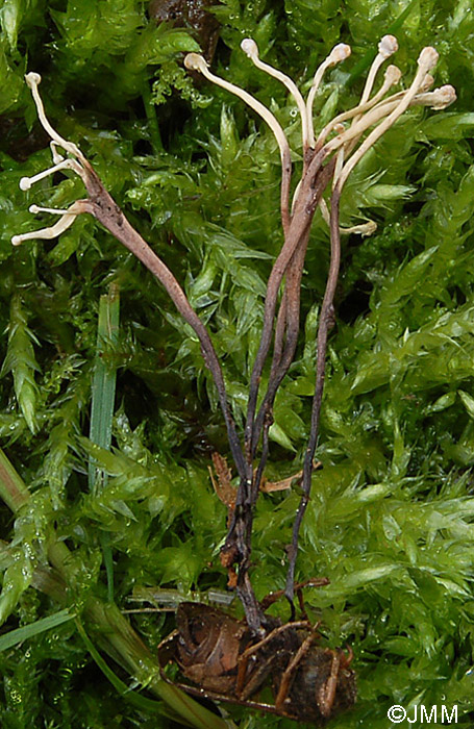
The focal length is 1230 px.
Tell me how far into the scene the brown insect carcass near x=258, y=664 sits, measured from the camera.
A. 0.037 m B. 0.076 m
B
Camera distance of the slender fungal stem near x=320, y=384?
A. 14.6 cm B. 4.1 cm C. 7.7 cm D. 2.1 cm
C
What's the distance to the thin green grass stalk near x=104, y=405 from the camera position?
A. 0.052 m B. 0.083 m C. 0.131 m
B
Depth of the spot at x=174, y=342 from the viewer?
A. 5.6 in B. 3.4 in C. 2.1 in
B
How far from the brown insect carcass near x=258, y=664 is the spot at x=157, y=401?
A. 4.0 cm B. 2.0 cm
B
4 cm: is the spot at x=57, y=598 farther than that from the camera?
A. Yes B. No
A
